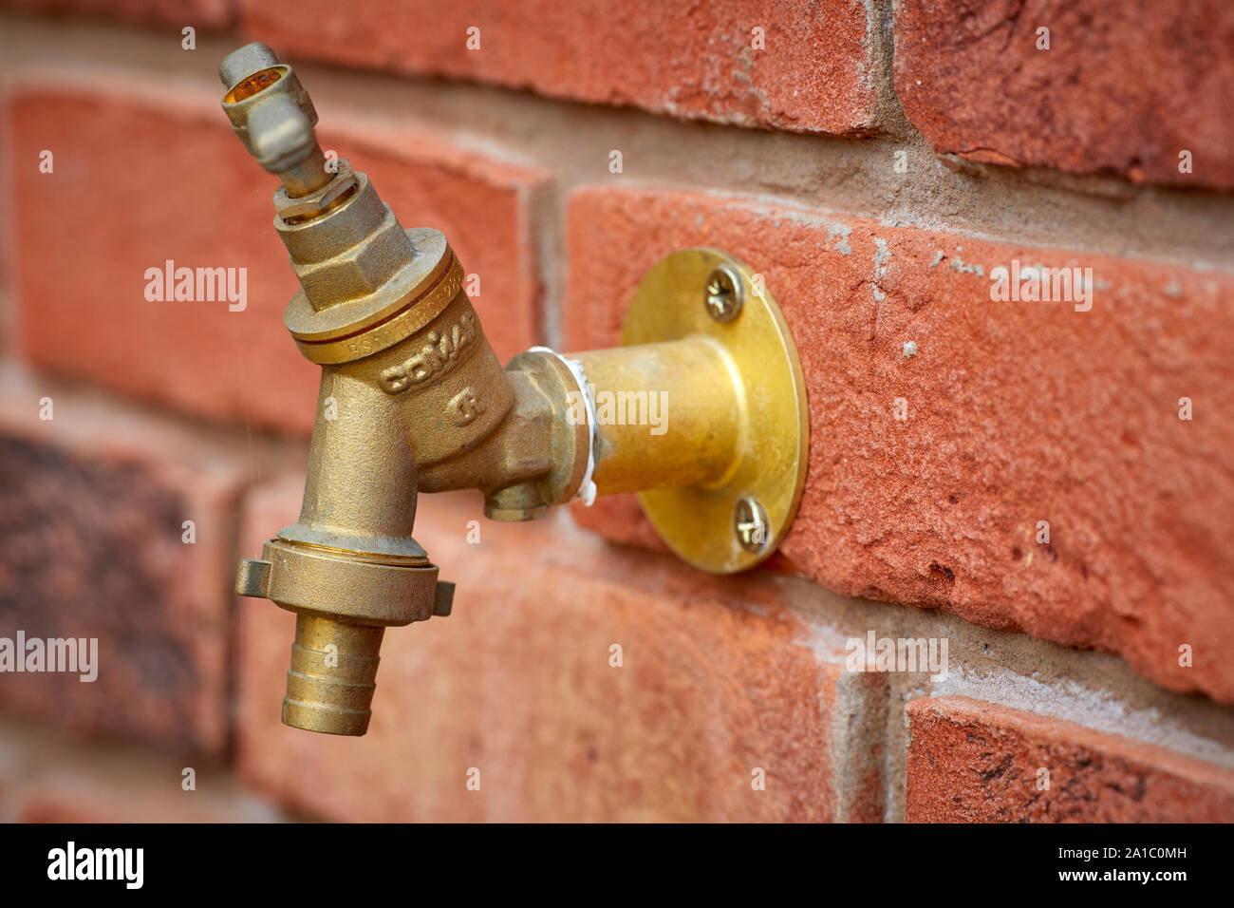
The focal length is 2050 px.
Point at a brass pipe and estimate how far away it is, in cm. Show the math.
Position in the image: (663, 414)
Endpoints: (596, 428), (743, 399)
Apparent span = √((743 - 596)² + (428 - 399)²) = 150 px
Actual span ≈ 2.7 cm
Depth = focal length · actual span / apparent span = 2050 · 2.7 / 150 = 36.9 cm
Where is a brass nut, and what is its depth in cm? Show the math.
Position in the image: (357, 267)
Endpoints: (305, 293), (406, 238)
Apparent span = √((406 - 305)² + (293 - 238)²) = 115 px
Actual span ≈ 1.9 cm
Depth = focal length · actual span / apparent span = 2050 · 1.9 / 115 = 33.9 cm
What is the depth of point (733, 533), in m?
0.377
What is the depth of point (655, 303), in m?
0.387
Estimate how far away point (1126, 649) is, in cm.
32.6
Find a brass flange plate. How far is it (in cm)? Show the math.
Position in the image: (759, 409)
Endpoints: (707, 249), (749, 567)
Apparent span = √((749 - 707)² + (567 - 249)²) = 321 px
Actual span ≈ 5.9 cm
Depth = focal length · actual span / apparent span = 2050 · 5.9 / 321 = 37.7 cm
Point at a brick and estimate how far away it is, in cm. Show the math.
Position in the image: (564, 690)
Endpoints: (243, 671), (870, 710)
Apparent span = √((870 - 243)² + (710 - 671)²) = 628 px
Actual span ≈ 12.8 cm
Depth = focal length · actual span / apparent span = 2050 · 12.8 / 628 = 41.8 cm
